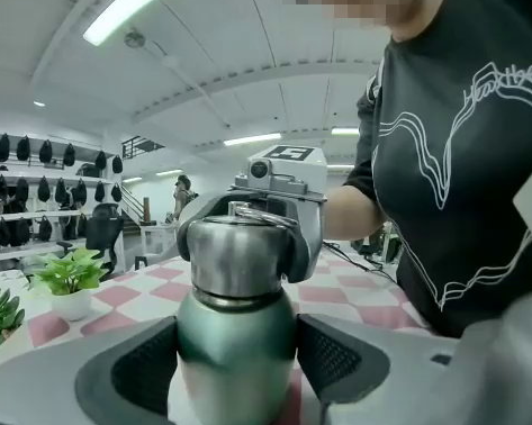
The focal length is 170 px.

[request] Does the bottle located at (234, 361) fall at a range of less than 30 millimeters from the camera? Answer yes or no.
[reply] no
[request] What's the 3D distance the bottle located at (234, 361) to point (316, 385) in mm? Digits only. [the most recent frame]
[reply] 48
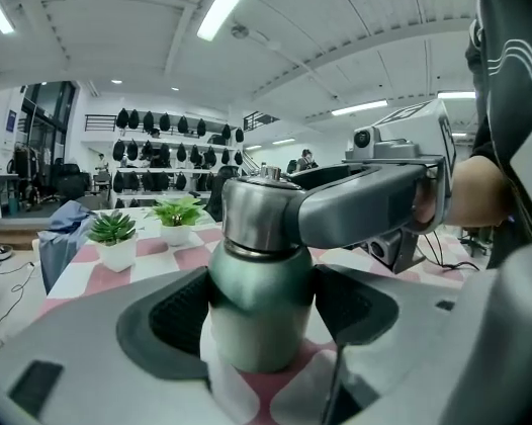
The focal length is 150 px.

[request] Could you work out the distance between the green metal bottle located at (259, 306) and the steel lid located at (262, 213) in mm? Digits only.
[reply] 55
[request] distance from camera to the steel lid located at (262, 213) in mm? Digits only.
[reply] 75
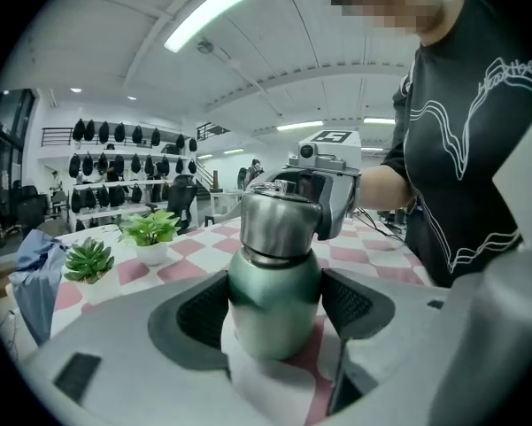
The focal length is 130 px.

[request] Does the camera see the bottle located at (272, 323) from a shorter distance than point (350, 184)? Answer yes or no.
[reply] yes
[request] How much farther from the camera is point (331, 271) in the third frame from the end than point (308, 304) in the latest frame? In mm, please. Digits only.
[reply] 337
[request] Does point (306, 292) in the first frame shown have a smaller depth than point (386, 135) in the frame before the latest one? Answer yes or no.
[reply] no
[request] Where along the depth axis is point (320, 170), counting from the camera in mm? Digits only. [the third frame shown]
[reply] 155
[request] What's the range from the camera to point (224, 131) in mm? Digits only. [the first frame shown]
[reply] 3710
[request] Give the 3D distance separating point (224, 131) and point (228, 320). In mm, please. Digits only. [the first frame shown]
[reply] 4233
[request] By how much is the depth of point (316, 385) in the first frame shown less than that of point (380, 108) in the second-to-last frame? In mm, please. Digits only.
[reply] 2724
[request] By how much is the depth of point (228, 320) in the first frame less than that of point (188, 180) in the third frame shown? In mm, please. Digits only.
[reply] 1565
